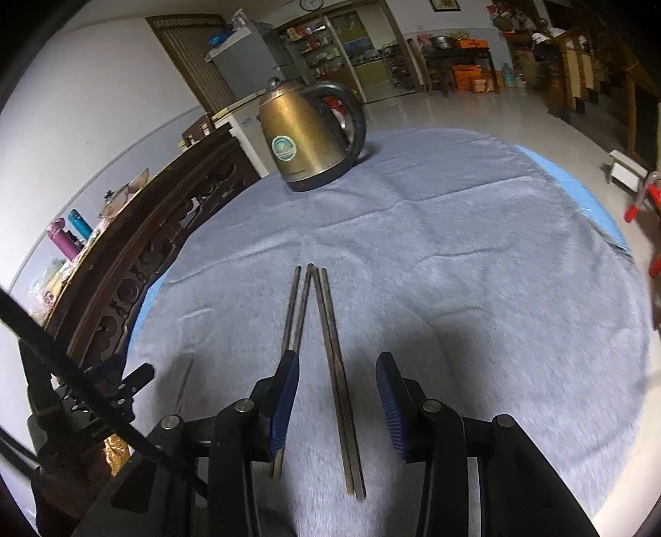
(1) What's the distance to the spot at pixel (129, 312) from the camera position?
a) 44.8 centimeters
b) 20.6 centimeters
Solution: a
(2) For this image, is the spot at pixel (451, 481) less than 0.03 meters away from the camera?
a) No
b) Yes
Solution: a
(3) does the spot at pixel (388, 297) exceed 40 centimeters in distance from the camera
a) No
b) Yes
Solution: a
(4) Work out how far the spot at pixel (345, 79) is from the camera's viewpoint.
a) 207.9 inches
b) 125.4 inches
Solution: b
